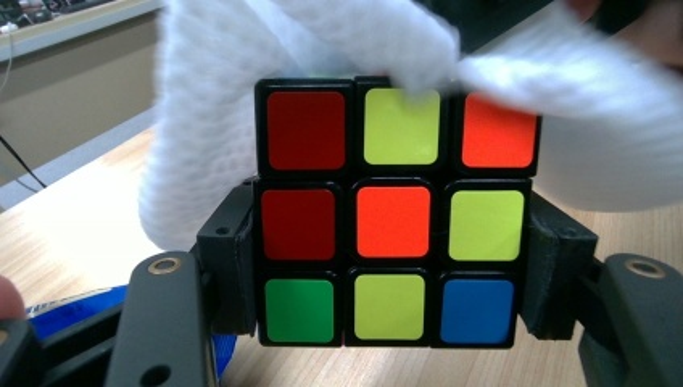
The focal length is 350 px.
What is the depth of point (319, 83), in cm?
7.1
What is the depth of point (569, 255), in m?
0.068
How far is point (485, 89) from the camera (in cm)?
7.1
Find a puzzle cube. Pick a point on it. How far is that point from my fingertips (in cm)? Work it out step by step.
Where the fingertips would meet: pixel (372, 199), depth ≈ 11.2 cm
Puzzle cube: pixel (392, 212), depth ≈ 7.6 cm
Forward = object depth - fingertip depth = 7.6 - 11.2 = -3.6 cm
Right of the fingertips ≈ 0.1 cm
Down from the fingertips ≈ 0.2 cm
Total distance = √(forward² + right² + down²) = √((-3.6)² + 0.1² + 0.2²) = 3.6 cm
